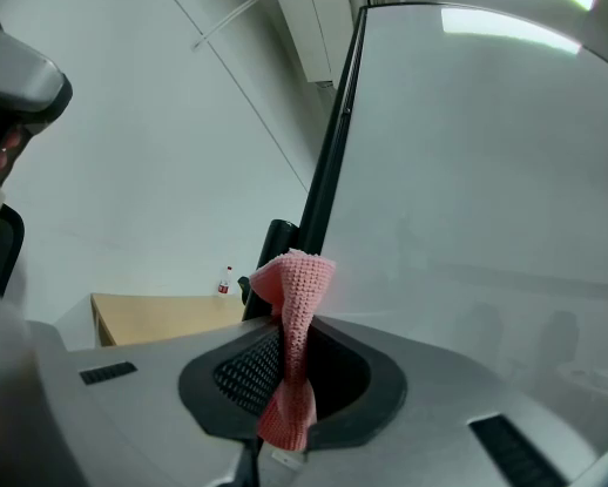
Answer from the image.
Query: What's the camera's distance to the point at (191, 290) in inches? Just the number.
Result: 37.7
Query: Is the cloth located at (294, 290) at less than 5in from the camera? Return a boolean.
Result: True
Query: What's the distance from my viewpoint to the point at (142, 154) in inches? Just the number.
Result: 21.8
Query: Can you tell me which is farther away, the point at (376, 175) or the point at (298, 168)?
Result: point at (298, 168)
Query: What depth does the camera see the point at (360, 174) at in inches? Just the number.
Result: 4.9
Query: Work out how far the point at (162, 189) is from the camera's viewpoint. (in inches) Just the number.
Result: 27.1
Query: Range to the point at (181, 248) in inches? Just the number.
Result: 33.5
